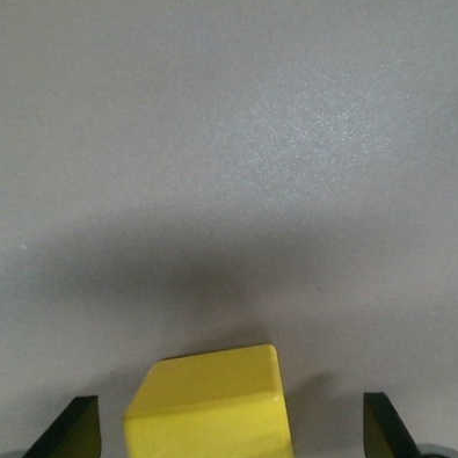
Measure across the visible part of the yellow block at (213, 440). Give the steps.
True size: about 5.0 cm
Edges: (128, 453), (288, 429)
Apparent size = sqrt((288 - 128)^2 + (453 - 429)^2) = 162 px
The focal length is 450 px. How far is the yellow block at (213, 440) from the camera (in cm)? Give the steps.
Distance = focal length * true size / apparent size = 450 * 5.0 / 162 = 13.9 cm
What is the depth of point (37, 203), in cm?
17.3
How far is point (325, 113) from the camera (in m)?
0.171
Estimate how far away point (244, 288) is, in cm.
17.7
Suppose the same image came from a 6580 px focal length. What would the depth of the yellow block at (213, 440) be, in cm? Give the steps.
Distance = focal length * true size / apparent size = 6580 * 5.0 / 162 = 203.1 cm
